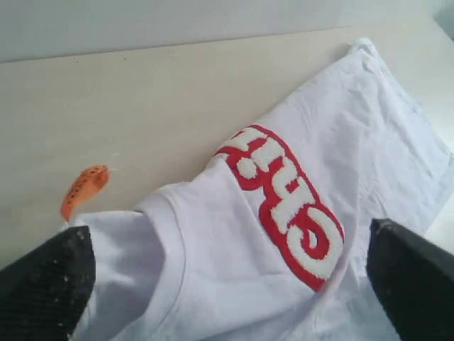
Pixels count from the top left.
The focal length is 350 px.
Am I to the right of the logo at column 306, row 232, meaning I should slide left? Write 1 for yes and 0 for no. 0
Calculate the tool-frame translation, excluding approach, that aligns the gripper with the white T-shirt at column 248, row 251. right: 1.6 cm and down: 9.4 cm
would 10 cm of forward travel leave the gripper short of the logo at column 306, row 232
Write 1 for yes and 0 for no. 1
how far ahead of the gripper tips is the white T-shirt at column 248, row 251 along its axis 12.7 cm
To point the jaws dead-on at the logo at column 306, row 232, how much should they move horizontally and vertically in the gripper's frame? right: 7.0 cm and down: 10.2 cm
